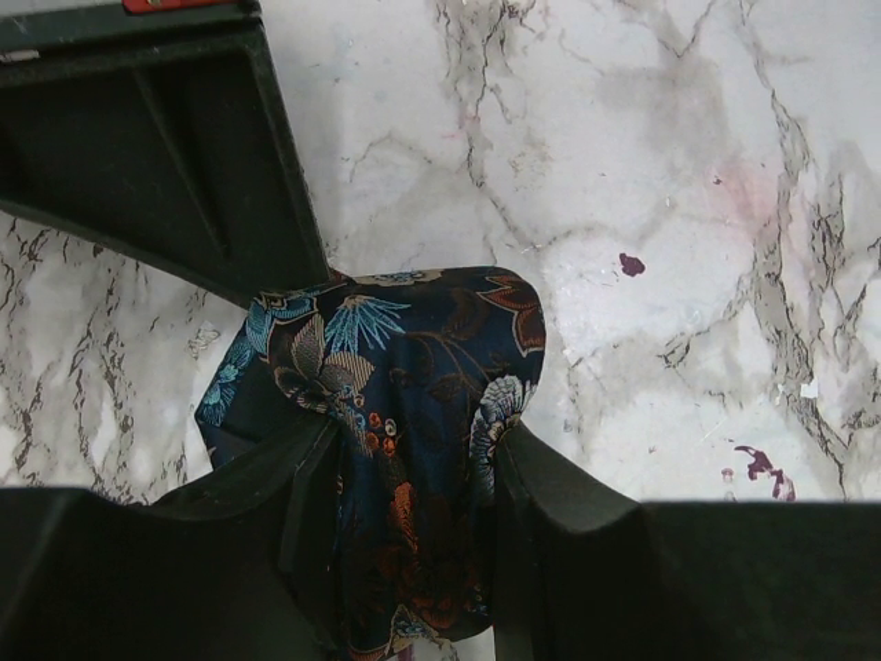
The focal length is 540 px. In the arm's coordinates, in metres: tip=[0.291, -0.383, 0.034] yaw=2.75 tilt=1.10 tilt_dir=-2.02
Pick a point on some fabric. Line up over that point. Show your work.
Fabric: pixel (423, 358)
Going straight down, the gripper lands at: (421, 405)
Offset right in the picture ≈ -0.002 m
Offset up in the picture ≈ 0.003 m
Picture right, in the arm's axes = (cos(yaw), sin(yaw)) = (cos(2.75), sin(2.75)) = (-0.924, 0.382)
Picture up, in the arm's axes = (-sin(yaw), cos(yaw)) = (-0.382, -0.924)
Move = offset right · picture right + offset up · picture up = -0.002 · (-0.924, 0.382) + 0.003 · (-0.382, -0.924) = (0.001, -0.004) m
Goal = tip + move = (0.291, -0.383) + (0.001, -0.004) = (0.292, -0.387) m
Distance to move = √(0.001² + (-0.004)²) = 0.004 m
Lined up already (within 0.02 m)? 0.004 < 0.02, so yes
